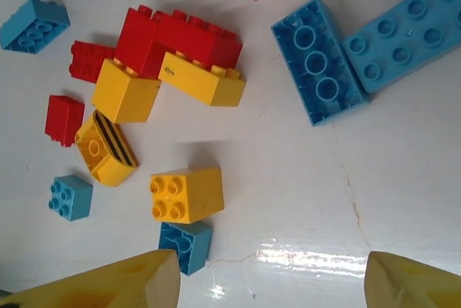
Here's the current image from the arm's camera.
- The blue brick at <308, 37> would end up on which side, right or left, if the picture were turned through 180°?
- left
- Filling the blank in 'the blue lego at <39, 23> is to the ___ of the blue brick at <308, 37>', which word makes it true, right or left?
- left
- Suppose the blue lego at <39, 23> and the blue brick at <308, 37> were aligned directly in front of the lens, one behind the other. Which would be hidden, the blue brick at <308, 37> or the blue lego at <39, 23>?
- the blue lego
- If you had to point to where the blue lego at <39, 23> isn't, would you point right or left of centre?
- right
